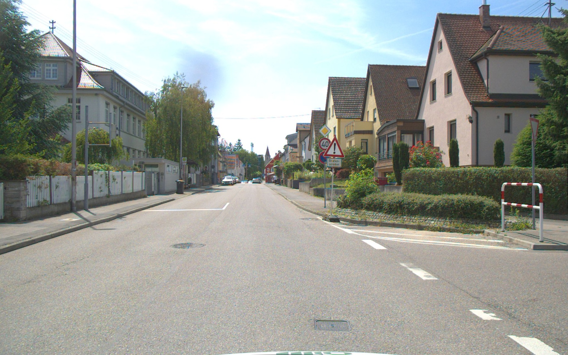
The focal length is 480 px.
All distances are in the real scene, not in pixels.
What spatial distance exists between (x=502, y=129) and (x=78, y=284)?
79.0ft

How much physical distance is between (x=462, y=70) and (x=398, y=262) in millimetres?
21161

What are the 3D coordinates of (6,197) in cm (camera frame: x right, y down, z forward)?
(-903, 70, 1531)

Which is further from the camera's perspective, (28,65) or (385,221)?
(28,65)

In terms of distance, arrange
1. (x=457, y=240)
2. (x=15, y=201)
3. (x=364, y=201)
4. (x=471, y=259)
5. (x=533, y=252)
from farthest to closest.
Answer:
(x=364, y=201) > (x=15, y=201) > (x=457, y=240) > (x=533, y=252) > (x=471, y=259)

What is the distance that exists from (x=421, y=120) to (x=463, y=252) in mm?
23822

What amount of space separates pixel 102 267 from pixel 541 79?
557 inches

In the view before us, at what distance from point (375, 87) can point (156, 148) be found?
23.1m

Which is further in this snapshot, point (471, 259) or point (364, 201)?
point (364, 201)

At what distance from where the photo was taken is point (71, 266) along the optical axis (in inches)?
323

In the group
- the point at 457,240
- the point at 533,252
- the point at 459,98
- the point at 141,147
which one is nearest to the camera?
the point at 533,252

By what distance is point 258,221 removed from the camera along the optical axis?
53.2 ft

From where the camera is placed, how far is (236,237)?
37.9 feet

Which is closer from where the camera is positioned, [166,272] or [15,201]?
[166,272]

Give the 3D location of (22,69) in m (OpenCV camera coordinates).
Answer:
(-14.43, -5.42, 25.94)

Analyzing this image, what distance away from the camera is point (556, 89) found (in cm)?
1522

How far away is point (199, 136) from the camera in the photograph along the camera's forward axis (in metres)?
49.7

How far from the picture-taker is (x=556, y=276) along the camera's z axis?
7337 millimetres

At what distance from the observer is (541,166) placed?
16437 millimetres

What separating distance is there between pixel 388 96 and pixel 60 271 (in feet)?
129

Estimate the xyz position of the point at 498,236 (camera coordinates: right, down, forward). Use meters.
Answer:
(5.32, 1.50, 12.10)

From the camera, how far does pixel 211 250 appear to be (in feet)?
31.3

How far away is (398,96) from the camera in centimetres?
4414
